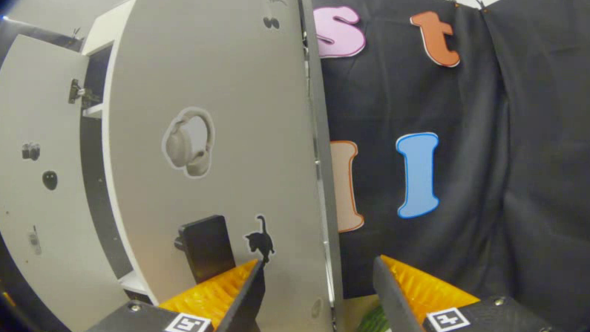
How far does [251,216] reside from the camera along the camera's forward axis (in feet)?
0.662

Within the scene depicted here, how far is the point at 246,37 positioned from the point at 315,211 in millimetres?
254

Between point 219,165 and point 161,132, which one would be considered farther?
point 219,165

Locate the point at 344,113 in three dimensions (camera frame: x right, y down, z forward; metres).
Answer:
(0.149, -0.181, 0.688)

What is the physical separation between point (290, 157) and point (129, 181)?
0.604 feet

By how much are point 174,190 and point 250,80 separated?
0.137 m

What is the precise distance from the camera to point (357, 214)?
0.731m

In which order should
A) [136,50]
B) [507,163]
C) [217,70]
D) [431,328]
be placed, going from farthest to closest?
[507,163], [217,70], [136,50], [431,328]

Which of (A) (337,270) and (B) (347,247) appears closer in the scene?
(A) (337,270)

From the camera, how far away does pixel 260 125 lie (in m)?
0.223

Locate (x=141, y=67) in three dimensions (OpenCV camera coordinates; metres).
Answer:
(-0.096, -0.067, 0.111)

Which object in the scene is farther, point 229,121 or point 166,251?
point 229,121

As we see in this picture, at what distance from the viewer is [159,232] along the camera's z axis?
0.121m

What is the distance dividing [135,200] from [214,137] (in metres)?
0.082

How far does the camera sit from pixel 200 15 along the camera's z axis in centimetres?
14.8

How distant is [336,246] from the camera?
1.095ft

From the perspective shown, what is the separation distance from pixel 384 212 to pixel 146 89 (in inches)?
29.92

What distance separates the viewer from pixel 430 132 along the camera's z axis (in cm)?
69.2

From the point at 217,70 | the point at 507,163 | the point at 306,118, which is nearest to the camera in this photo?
the point at 217,70

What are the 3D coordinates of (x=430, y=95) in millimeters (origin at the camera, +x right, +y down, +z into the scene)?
(457, -273, 679)

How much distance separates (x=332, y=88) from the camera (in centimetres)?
67.7

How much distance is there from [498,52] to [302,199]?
111.1 centimetres

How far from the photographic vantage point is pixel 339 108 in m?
0.685
